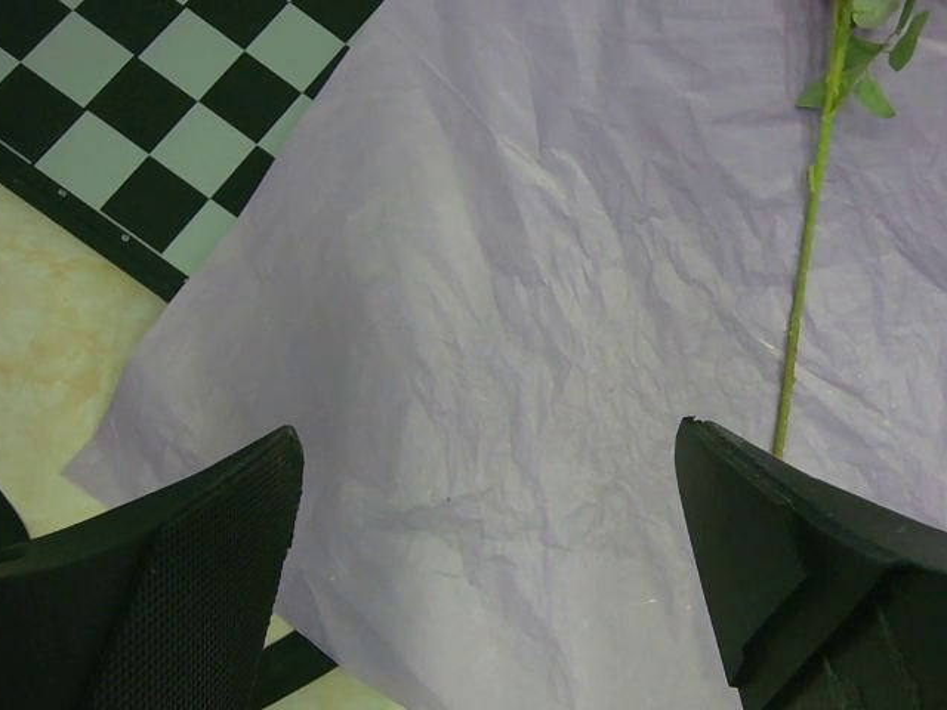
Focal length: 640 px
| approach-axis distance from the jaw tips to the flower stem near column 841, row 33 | 12 in |
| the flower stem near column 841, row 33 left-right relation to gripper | right |
